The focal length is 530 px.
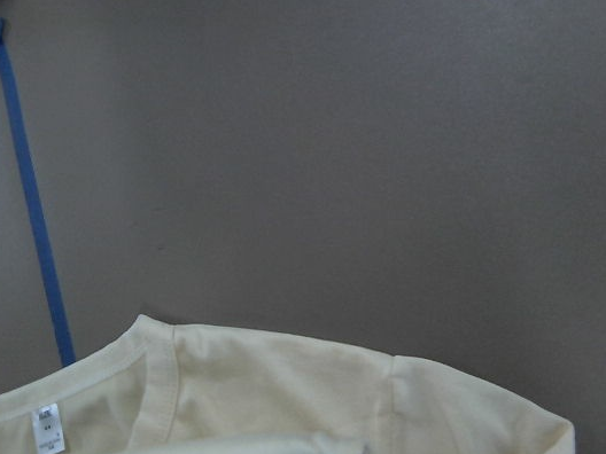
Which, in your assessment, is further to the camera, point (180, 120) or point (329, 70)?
point (180, 120)

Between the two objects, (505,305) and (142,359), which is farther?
(142,359)

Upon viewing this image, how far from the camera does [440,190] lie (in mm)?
243

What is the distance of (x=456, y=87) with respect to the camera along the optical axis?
0.244m

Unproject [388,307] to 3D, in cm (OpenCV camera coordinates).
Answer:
(4.0, 3.7, 24.7)

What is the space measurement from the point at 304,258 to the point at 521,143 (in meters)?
0.112

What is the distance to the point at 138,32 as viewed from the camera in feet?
0.972

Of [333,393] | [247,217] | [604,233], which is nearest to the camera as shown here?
[604,233]

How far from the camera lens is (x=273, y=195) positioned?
26.7 centimetres

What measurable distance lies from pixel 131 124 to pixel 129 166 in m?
0.024

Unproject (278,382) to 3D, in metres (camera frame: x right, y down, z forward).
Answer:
(-0.012, 0.074, 0.253)

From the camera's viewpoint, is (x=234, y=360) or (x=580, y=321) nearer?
(x=580, y=321)

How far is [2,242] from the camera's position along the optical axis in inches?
12.48

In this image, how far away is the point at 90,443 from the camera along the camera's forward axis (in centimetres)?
28.6

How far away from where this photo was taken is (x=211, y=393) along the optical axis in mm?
262

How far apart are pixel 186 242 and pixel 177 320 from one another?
0.041m

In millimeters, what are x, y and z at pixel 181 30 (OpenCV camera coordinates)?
(-66, -108, 288)

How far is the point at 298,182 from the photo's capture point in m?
0.263

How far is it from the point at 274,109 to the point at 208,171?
0.157ft

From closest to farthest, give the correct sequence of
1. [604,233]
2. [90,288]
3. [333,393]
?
[604,233], [333,393], [90,288]

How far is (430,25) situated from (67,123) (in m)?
0.209

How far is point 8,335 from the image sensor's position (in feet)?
1.025

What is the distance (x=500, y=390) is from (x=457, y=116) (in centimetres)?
12.1
